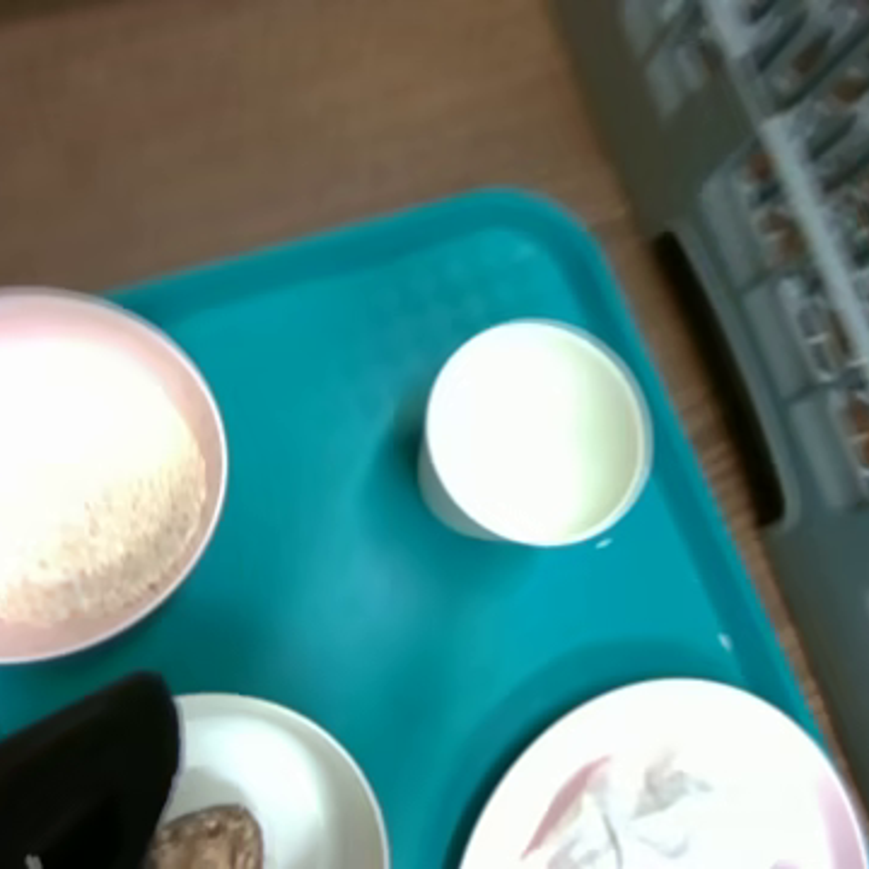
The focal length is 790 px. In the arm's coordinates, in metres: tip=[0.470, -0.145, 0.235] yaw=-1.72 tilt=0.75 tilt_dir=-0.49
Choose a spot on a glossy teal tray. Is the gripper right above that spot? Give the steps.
Glossy teal tray: pixel (428, 636)
Going straight down, the gripper lands at: (368, 654)
Gap right in the picture ~ 0.023 m
Gap up in the picture ~ 0.008 m
Picture right, in the arm's axes = (cos(yaw), sin(yaw)) = (cos(-1.72), sin(-1.72)) = (-0.149, -0.989)
Picture up, in the arm's axes = (-sin(yaw), cos(yaw)) = (0.989, -0.149)
Move = gap right * picture right + gap up * picture up = 0.023 * (-0.149, -0.989) + 0.008 * (0.989, -0.149) = (0.004, -0.024) m
Target = tip + move = (0.470, -0.145) + (0.004, -0.024) = (0.474, -0.169) m
Distance to move = sqrt(0.004**2 + (-0.024)**2) = 0.024 m
Lined up (within 0.02 m)? 0.024 >= 0.02, so no
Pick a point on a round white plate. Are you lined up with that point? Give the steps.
Round white plate: pixel (674, 776)
Going straight down, the gripper lands at: (368, 654)
Gap right in the picture ~ 0.119 m
Gap up in the picture ~ -0.045 m
Picture right, in the arm's axes = (cos(yaw), sin(yaw)) = (cos(-1.72), sin(-1.72)) = (-0.149, -0.989)
Picture up, in the arm's axes = (-sin(yaw), cos(yaw)) = (0.989, -0.149)
Move = gap right * picture right + gap up * picture up = 0.119 * (-0.149, -0.989) + (-0.045) * (0.989, -0.149) = (-0.062, -0.111) m
Target = tip + move = (0.470, -0.145) + (-0.062, -0.111) = (0.408, -0.256) m
Distance to move = sqrt((-0.062)**2 + (-0.111)**2) = 0.127 m
Lined up (within 0.02 m)? 0.127 >= 0.02, so no
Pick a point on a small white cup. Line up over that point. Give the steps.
Small white cup: pixel (539, 445)
Going straight down, the gripper lands at: (368, 654)
Gap right in the picture ~ 0.048 m
Gap up in the picture ~ 0.074 m
Picture right, in the arm's axes = (cos(yaw), sin(yaw)) = (cos(-1.72), sin(-1.72)) = (-0.149, -0.989)
Picture up, in the arm's axes = (-sin(yaw), cos(yaw)) = (0.989, -0.149)
Move = gap right * picture right + gap up * picture up = 0.048 * (-0.149, -0.989) + 0.074 * (0.989, -0.149) = (0.066, -0.058) m
Target = tip + move = (0.470, -0.145) + (0.066, -0.058) = (0.536, -0.203) m
Distance to move = sqrt(0.066**2 + (-0.058)**2) = 0.088 m
Lined up before the move (within 0.02 m)? 0.088 >= 0.02, so no
